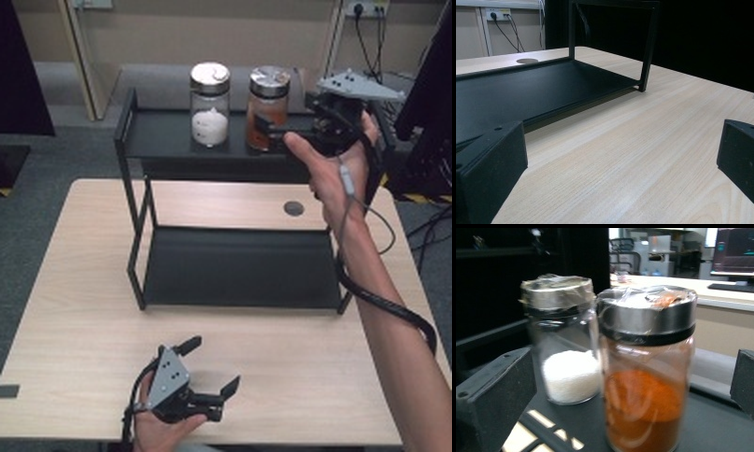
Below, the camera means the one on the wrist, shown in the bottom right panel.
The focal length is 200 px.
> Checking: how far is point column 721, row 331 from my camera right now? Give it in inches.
53.7
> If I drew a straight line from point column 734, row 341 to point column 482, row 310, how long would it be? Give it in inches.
63.3
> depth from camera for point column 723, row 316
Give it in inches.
52.1
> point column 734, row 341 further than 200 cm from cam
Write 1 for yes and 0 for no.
0
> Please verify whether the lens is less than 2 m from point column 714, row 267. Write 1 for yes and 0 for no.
1
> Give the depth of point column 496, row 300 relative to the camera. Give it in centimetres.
123.0
